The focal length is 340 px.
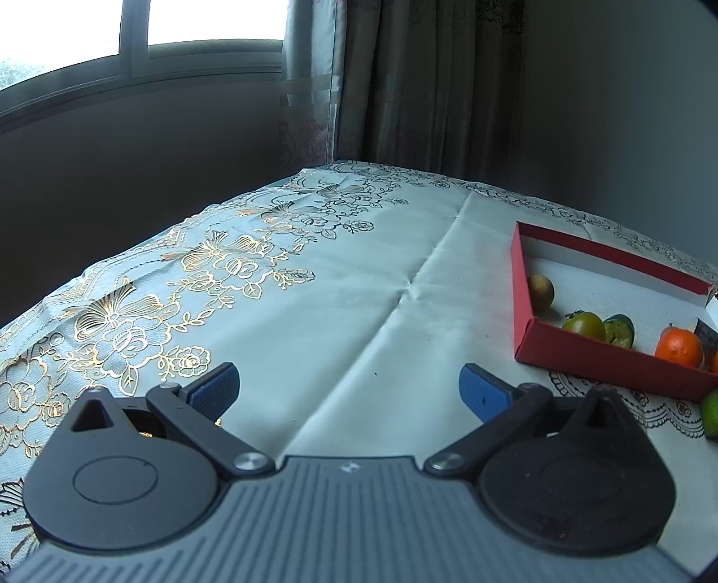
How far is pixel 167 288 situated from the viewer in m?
0.244

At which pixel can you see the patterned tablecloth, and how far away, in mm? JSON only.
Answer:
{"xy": [314, 314], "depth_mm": 230}

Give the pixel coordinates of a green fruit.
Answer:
(710,413)

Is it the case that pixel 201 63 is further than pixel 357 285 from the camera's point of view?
Yes

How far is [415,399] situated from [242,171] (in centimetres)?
73.3

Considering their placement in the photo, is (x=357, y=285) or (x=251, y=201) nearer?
(x=357, y=285)

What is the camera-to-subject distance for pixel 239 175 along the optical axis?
2.461 feet

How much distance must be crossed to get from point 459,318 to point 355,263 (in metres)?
0.106

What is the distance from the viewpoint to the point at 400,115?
716 mm

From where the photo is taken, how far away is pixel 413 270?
0.287 m

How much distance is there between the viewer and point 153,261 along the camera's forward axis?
0.280m

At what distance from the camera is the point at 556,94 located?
0.903 meters

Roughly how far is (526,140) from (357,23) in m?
0.846

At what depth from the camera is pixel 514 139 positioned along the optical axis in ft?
3.608

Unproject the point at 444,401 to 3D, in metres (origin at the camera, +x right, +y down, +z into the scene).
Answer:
(0.051, 0.063, 0.169)

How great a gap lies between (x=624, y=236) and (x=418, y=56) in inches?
24.19

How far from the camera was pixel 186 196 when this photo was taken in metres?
0.694

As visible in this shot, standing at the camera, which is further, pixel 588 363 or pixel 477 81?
pixel 477 81

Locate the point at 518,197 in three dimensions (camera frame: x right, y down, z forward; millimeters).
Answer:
(300, -156, 531)
